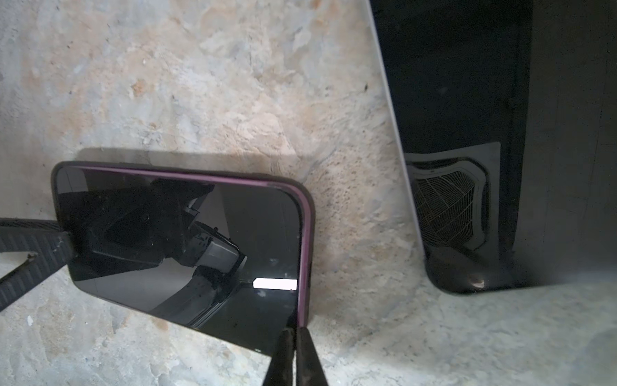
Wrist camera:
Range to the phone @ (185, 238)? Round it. 10 cm
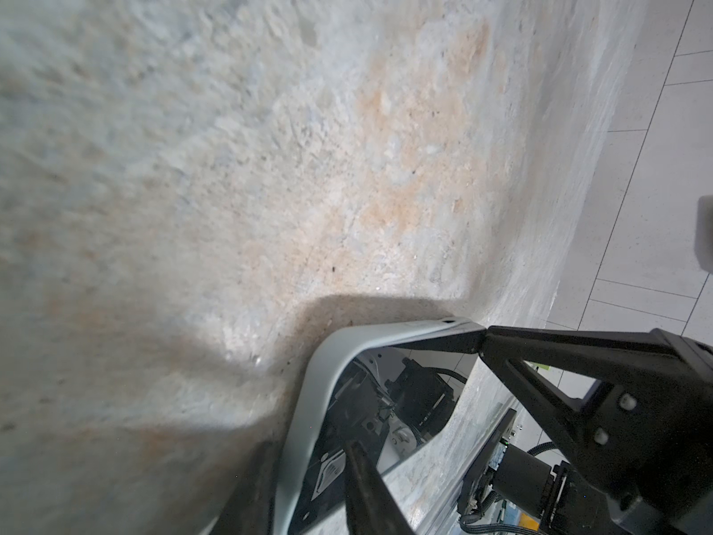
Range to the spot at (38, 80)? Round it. 4 cm
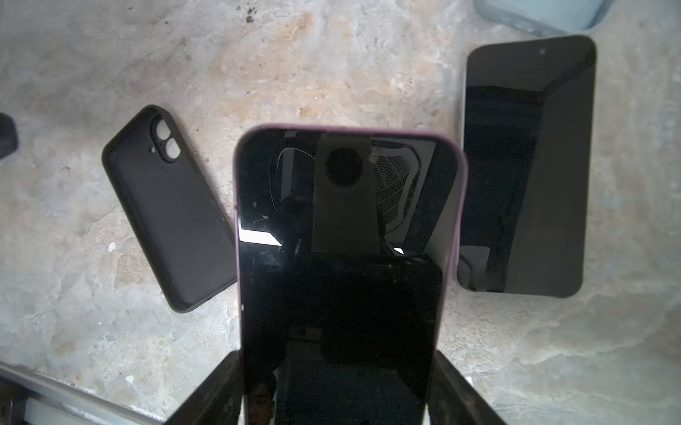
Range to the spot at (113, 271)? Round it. 21 cm
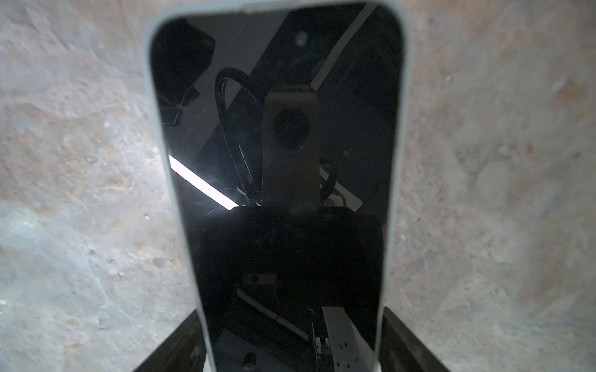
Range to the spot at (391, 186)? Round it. 8 cm
